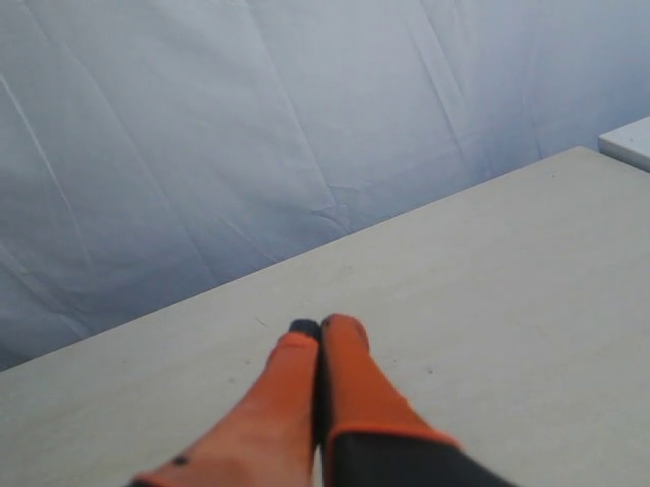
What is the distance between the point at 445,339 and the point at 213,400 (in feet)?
0.800

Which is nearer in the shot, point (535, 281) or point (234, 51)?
point (535, 281)

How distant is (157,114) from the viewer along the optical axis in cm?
77.8

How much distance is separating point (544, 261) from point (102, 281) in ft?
2.400

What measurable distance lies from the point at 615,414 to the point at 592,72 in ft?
2.303

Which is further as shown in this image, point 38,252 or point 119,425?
point 38,252

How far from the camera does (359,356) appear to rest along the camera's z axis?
0.095 meters

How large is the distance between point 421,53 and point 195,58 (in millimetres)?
352

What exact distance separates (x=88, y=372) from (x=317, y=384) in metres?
0.663

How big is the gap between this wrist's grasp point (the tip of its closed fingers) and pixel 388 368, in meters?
0.373

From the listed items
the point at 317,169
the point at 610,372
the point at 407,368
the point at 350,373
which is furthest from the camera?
the point at 317,169

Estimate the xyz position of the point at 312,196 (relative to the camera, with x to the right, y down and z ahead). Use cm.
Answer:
(-2.0, -4.5, 87.7)

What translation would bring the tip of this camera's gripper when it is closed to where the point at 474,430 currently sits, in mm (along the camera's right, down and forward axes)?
(115, 127, 262)

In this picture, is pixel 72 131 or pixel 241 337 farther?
pixel 72 131

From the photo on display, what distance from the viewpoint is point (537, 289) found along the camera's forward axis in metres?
0.498

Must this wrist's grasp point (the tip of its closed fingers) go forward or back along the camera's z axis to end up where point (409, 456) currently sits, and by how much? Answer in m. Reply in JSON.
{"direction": "back", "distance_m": 0.055}

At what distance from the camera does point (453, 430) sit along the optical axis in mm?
389

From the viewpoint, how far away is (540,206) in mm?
634

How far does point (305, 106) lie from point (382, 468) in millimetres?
775

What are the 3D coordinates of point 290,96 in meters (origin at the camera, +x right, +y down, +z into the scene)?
(-0.052, -0.198, 0.795)

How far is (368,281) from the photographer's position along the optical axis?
0.617 m

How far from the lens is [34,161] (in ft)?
2.591

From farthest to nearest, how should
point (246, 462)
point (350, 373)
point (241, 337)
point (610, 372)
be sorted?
1. point (241, 337)
2. point (610, 372)
3. point (350, 373)
4. point (246, 462)

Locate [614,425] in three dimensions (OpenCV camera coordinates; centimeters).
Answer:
(20.1, 14.1, 34.8)

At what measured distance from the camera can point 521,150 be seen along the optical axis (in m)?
0.910

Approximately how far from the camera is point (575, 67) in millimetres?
864

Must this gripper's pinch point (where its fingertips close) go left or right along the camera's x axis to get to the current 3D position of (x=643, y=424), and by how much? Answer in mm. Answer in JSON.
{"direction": "right", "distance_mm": 217}
